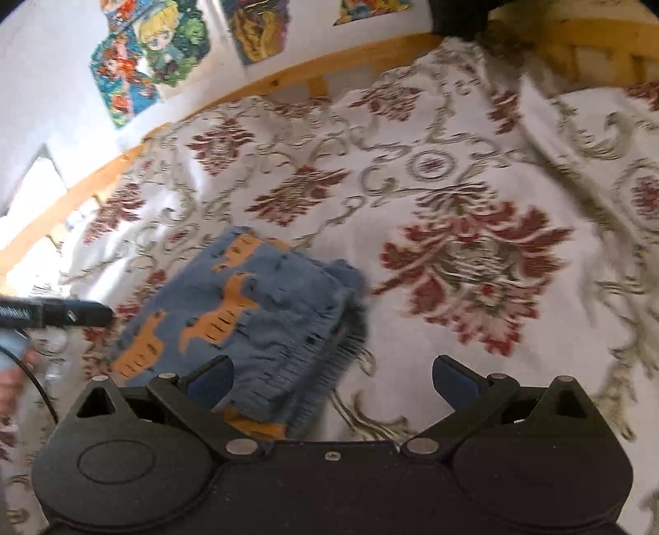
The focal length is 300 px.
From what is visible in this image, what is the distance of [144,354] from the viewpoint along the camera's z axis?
0.730ft

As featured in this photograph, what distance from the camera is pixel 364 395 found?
0.165 metres

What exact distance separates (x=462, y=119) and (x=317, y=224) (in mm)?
294

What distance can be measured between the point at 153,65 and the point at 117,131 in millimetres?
303

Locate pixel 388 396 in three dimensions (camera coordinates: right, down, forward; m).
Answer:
(0.030, 0.061, 0.160)

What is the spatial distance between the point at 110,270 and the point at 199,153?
0.329 m

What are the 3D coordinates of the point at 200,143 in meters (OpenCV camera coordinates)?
(-0.300, -0.320, 0.596)

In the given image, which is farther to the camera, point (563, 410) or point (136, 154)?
point (136, 154)

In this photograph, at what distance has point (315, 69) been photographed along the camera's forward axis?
0.692 m

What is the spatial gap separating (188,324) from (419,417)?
0.609 ft

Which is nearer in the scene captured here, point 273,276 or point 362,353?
point 362,353

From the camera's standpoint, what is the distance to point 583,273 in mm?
153

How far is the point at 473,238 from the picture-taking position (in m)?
0.229

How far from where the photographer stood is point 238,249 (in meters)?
0.294

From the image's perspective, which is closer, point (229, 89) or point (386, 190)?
point (386, 190)

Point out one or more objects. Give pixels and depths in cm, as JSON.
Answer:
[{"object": "pants", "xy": [246, 312], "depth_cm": 21.8}]

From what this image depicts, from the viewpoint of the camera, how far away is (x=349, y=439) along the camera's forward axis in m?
0.147

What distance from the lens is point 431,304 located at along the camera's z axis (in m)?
0.197
